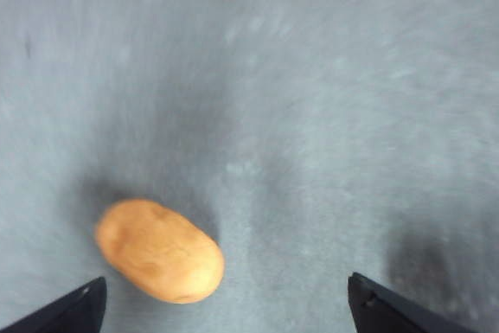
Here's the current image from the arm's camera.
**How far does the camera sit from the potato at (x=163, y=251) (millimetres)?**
Around 264 millimetres.

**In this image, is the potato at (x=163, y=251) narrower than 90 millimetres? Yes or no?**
yes

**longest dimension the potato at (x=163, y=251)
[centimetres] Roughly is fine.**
About 10 centimetres.

